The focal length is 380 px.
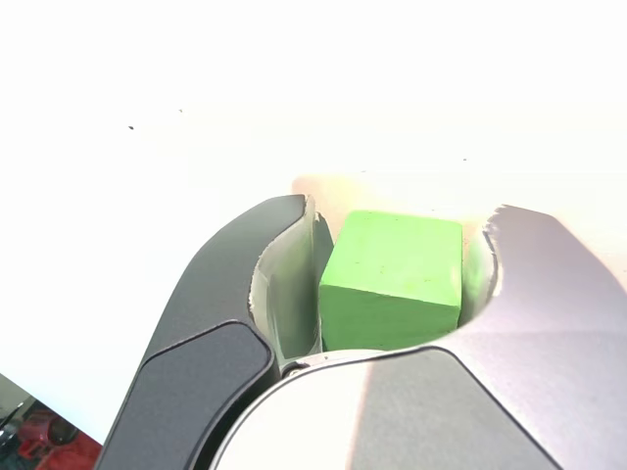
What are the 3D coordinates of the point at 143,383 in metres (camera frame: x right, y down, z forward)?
(-0.029, 0.026, 0.066)

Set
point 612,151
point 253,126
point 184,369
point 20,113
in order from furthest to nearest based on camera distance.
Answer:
1. point 20,113
2. point 253,126
3. point 612,151
4. point 184,369

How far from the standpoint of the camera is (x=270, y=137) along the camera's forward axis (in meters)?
0.130

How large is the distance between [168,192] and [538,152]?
13.4cm

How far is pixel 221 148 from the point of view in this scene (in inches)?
5.46

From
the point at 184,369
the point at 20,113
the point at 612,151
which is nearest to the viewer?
the point at 184,369

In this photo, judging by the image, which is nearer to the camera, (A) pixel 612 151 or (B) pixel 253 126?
(A) pixel 612 151

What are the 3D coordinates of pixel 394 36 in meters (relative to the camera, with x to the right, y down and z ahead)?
(0.022, -0.053, 0.101)

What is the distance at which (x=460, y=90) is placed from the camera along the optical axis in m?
0.104

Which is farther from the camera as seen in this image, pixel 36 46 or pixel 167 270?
pixel 167 270

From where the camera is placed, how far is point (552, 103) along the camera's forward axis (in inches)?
3.88

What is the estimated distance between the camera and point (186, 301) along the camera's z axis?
80 millimetres

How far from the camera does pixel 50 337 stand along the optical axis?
0.290m

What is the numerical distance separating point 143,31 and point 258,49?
0.040 metres

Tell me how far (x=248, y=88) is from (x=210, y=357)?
0.087 meters

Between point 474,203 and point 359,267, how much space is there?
0.046 meters

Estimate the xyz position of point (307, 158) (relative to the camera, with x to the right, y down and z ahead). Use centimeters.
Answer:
(-0.1, -2.6, 13.0)

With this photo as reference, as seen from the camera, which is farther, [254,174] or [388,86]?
[254,174]

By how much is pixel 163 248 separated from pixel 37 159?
0.069m

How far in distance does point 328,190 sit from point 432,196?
0.115 feet

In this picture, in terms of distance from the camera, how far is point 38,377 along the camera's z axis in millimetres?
353

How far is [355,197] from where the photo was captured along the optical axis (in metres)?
0.134

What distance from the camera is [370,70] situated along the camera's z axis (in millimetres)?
108
